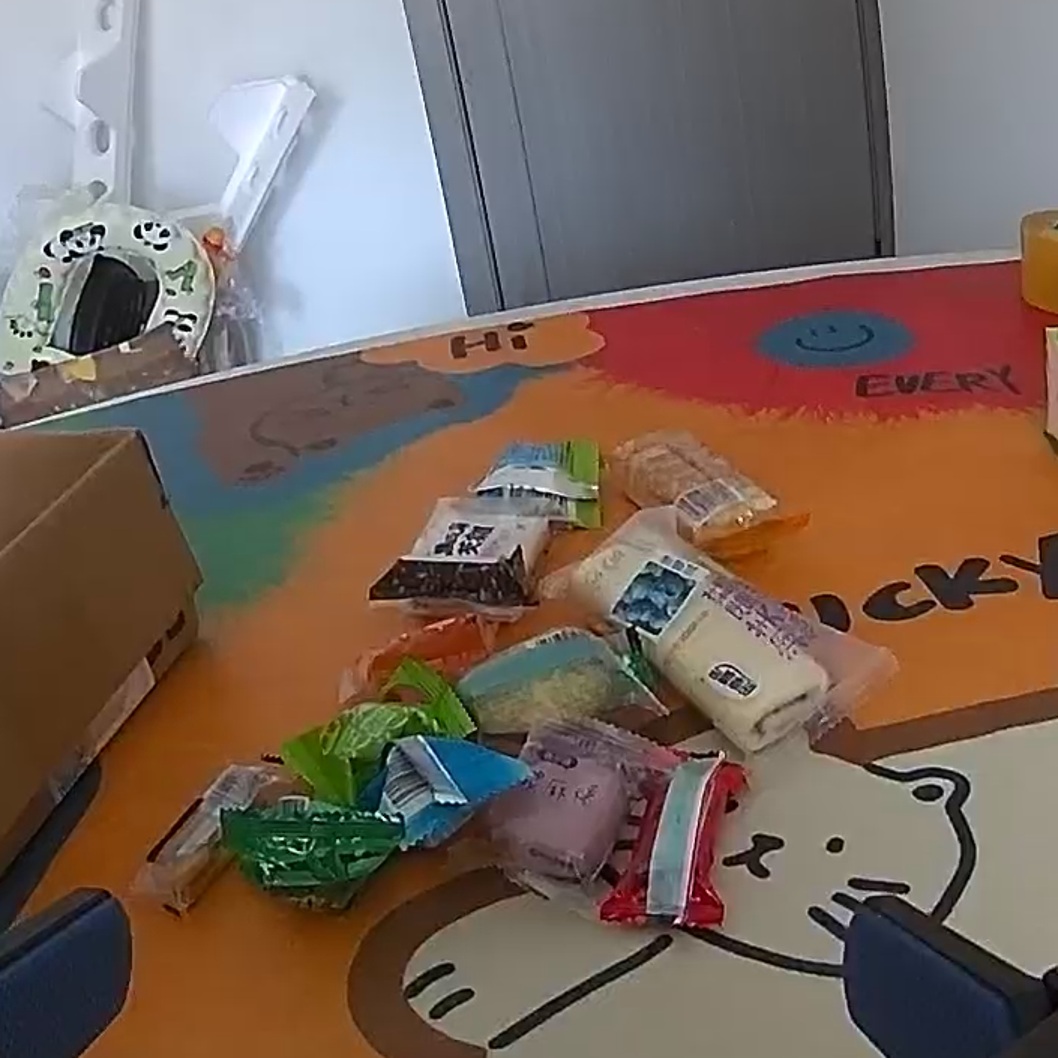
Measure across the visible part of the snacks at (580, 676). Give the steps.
Physical size ≈ 6.7 cm
Edge pixels: (456, 689), (650, 670)
Size in the image = √((650 - 456)² + (689 - 670)²) = 195 px
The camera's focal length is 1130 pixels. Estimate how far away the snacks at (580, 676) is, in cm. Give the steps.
Distance = focal length × physical size / size in the image = 1130 × 6.7 / 195 = 38.8 cm
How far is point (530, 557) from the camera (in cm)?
44.6
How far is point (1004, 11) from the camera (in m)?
1.278
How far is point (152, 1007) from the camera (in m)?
0.321
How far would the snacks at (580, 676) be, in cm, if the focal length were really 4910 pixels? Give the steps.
Distance = focal length × physical size / size in the image = 4910 × 6.7 / 195 = 168.7 cm
